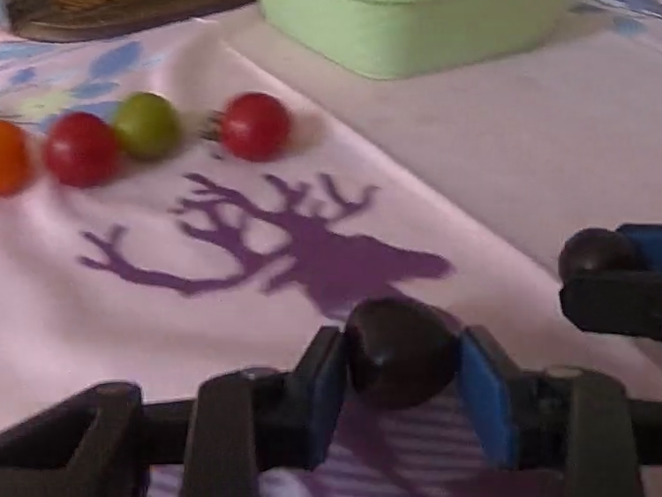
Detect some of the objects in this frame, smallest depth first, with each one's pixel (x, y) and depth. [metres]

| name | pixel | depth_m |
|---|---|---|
| red cherry tomato | [81, 150] | 0.220 |
| green cherry tomato | [146, 125] | 0.237 |
| red cherry tomato | [252, 126] | 0.242 |

